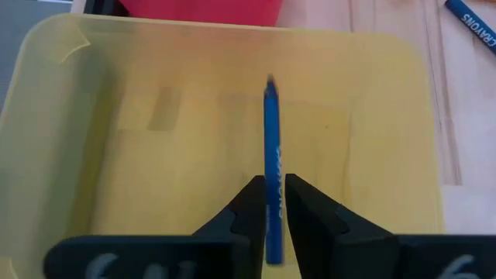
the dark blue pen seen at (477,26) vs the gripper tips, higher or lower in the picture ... higher
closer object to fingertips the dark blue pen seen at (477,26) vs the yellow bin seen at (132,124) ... the yellow bin
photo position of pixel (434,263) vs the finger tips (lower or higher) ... lower
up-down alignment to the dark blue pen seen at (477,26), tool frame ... up: 2.9 inches
